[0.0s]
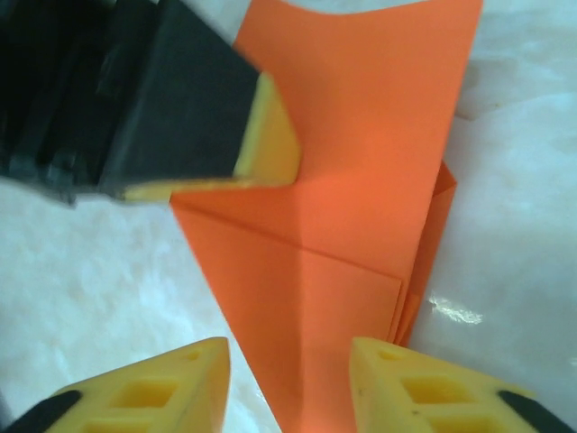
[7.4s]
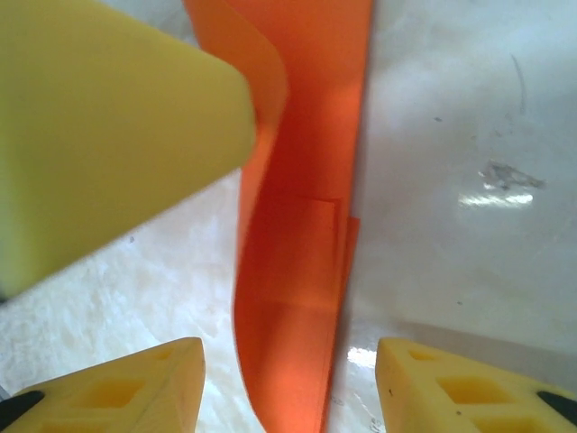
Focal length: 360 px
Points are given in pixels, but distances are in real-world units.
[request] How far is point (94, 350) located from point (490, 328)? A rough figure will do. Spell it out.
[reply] twenty-four centimetres
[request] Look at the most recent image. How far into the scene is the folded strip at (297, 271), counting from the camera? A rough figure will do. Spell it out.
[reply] twelve centimetres
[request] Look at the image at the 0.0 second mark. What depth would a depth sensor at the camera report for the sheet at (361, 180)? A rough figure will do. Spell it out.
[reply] thirteen centimetres
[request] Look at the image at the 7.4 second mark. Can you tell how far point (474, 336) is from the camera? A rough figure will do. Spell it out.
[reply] nine centimetres
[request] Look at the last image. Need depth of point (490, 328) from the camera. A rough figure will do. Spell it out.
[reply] nine centimetres
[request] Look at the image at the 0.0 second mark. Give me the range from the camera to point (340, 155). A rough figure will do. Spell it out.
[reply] thirteen centimetres
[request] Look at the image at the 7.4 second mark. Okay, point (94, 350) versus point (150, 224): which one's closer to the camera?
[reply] point (150, 224)
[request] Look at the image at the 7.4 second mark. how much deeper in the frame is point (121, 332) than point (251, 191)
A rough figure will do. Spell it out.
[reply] eight centimetres
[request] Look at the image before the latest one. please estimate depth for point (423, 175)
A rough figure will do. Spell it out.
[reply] twelve centimetres
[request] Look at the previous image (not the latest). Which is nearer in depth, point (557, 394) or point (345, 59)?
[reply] point (557, 394)
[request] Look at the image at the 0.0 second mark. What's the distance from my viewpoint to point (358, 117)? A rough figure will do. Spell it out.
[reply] thirteen centimetres
